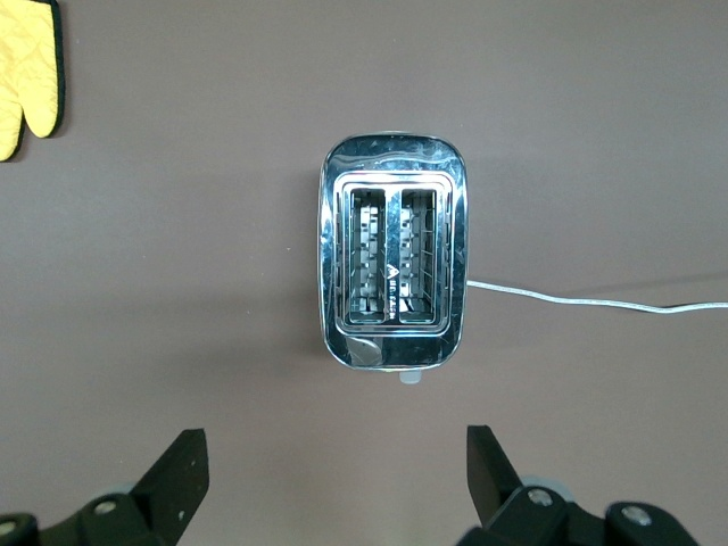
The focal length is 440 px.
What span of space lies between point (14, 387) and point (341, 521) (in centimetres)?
53.5

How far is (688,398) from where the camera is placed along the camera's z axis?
0.659 metres

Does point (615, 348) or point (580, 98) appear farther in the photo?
point (615, 348)

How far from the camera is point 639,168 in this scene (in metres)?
0.619

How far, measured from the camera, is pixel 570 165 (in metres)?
0.619

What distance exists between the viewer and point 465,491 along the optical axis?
0.677 meters

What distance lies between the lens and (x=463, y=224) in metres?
0.454

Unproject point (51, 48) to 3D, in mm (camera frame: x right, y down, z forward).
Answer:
(-419, -302, 581)

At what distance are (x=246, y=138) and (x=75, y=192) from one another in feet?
0.843

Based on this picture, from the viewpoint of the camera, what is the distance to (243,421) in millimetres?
662

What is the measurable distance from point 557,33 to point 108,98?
2.059 ft

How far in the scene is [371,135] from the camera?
44.4cm

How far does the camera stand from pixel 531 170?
0.620 meters

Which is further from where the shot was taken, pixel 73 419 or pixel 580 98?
pixel 73 419

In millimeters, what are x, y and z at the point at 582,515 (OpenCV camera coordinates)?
(52, 58, 106)

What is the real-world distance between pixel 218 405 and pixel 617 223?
25.28 inches

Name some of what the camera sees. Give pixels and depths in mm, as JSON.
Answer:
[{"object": "toaster", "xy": [391, 269], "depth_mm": 456}]
